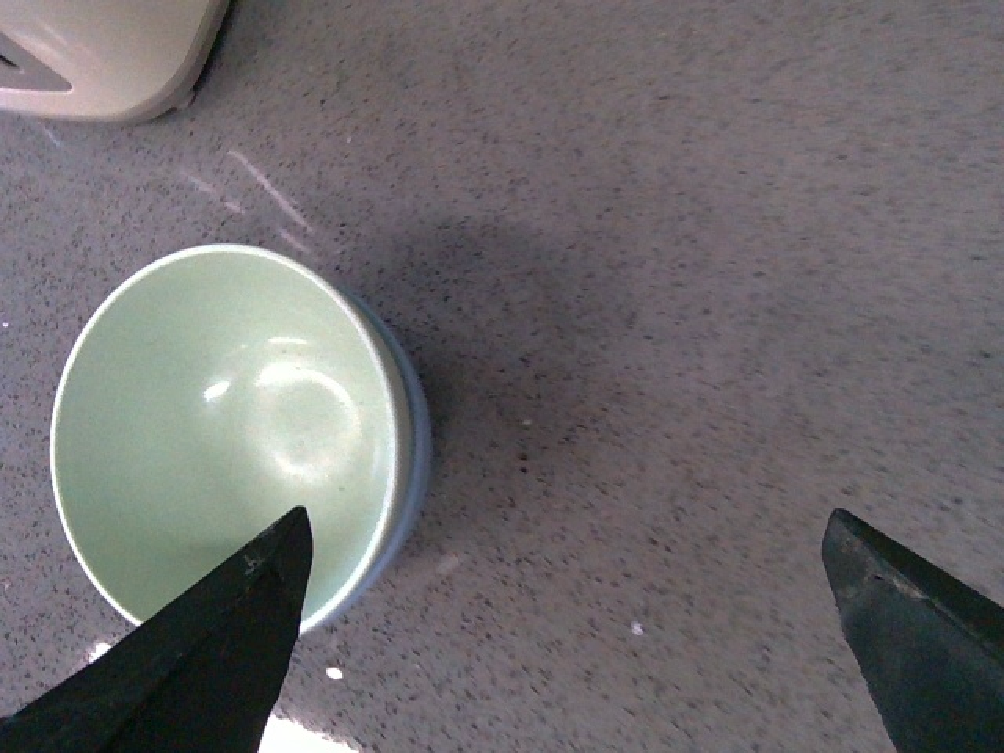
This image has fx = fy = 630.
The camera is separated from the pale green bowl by 26.6 centimeters.
